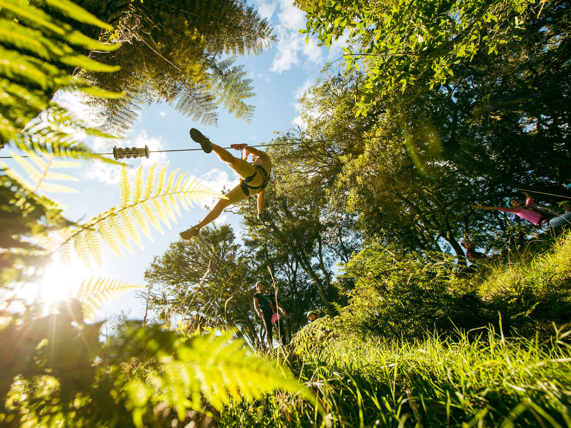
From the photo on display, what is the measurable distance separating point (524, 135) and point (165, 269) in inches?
601

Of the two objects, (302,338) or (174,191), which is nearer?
(174,191)

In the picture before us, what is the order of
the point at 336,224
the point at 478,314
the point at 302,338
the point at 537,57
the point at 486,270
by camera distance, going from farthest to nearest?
1. the point at 336,224
2. the point at 537,57
3. the point at 486,270
4. the point at 478,314
5. the point at 302,338

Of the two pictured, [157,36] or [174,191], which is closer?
[174,191]

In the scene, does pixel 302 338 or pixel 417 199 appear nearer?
pixel 302 338

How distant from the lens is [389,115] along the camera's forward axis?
655cm

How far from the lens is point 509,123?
21.9 feet

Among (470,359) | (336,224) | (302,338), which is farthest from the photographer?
(336,224)

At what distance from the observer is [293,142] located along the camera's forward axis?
8876 millimetres

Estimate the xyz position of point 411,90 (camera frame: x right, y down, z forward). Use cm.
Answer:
(384, -376, 669)

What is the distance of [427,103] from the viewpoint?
23.5 ft

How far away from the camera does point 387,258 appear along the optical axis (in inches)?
122

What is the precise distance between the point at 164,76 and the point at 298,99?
22.0 ft

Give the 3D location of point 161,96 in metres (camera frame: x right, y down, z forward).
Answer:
(-2.10, -1.99, 3.71)

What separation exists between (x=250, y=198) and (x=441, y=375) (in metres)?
11.5

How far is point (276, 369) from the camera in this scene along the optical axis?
1.32 metres

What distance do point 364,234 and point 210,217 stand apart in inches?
251

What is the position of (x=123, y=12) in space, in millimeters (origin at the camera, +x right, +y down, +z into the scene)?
(-1375, -1707, 1859)

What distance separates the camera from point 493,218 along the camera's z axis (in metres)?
8.24

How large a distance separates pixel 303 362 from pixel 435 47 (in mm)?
4288

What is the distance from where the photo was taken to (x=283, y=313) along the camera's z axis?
3960 millimetres

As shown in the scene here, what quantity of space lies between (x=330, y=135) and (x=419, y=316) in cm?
672

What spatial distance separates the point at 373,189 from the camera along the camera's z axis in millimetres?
6591
